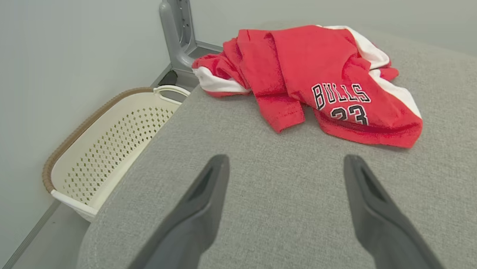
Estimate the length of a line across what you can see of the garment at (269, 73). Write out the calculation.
Actual size ≈ 25.3 cm
Edges: (194, 63), (409, 92)
Apparent size = √((409 − 194)² + (92 − 63)²) = 217 px
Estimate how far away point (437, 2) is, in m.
0.664
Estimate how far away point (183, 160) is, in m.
0.281
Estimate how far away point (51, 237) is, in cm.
52.4
